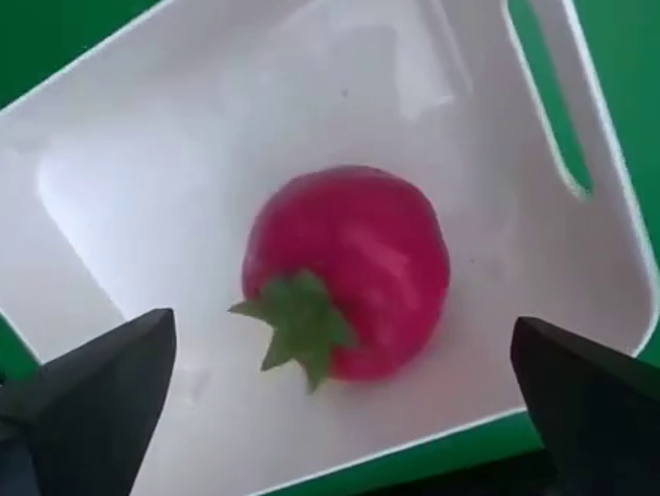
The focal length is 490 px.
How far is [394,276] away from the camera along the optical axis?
0.149 m

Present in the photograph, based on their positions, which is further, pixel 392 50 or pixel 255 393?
pixel 255 393

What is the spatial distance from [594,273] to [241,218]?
0.486 feet

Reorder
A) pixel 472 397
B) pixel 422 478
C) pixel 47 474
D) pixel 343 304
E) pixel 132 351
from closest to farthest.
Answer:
pixel 47 474
pixel 132 351
pixel 343 304
pixel 472 397
pixel 422 478

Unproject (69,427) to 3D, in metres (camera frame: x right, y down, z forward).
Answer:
(-0.035, 0.024, 0.063)

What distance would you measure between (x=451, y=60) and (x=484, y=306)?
9.9 centimetres

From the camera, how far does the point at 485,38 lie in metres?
0.176

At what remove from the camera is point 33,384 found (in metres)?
0.066

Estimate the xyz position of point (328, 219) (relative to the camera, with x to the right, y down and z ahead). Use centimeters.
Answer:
(-0.1, -0.9, 14.8)

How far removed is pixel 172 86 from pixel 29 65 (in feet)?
0.201

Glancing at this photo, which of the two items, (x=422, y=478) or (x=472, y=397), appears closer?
(x=472, y=397)

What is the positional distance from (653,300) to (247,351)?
163mm

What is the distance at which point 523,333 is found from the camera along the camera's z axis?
10.6cm

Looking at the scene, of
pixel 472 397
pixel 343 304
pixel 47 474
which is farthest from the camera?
pixel 472 397

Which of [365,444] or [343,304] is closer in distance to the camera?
[343,304]

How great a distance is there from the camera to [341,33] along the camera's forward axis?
6.90 inches

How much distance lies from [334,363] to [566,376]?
0.081 metres

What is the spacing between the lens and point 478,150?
190 mm

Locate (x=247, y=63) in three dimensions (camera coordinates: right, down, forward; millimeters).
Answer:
(-31, -69, 181)

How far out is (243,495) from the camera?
18.4 centimetres

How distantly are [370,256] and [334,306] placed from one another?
1.9 centimetres

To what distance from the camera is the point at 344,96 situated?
18.3cm

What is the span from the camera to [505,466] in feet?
0.808
